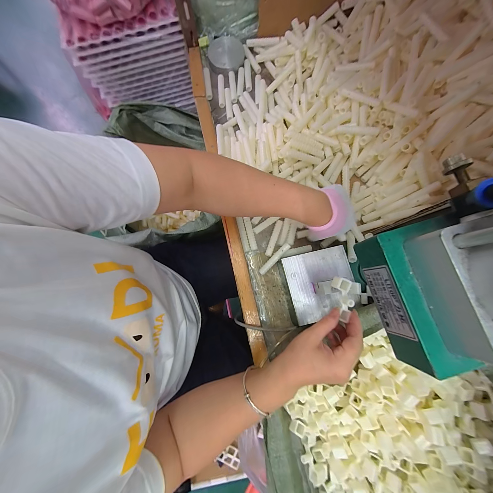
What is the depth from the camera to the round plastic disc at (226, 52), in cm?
50.7
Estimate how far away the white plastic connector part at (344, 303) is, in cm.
29.1
